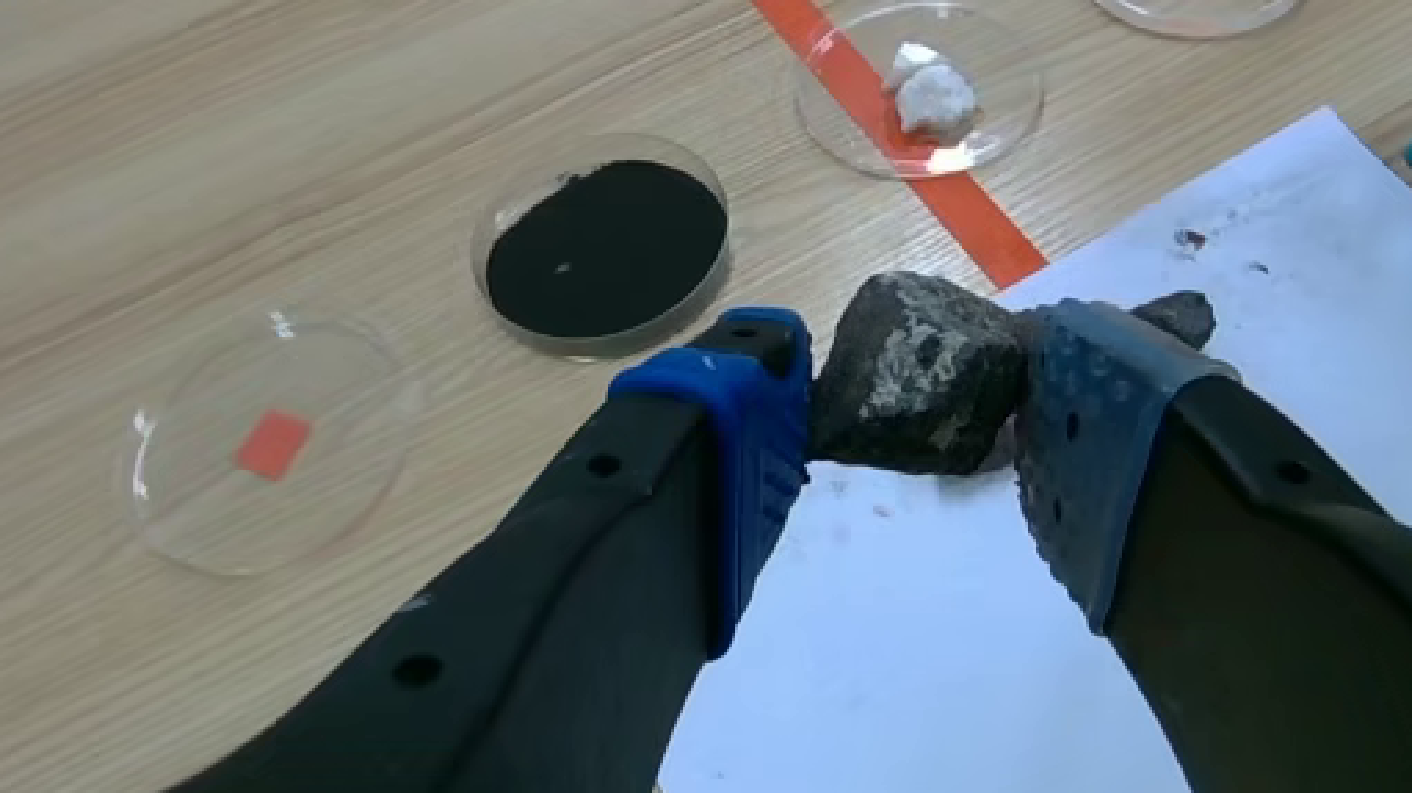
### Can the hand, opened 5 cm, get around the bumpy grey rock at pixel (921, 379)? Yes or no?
Yes

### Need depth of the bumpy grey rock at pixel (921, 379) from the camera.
12.4 cm

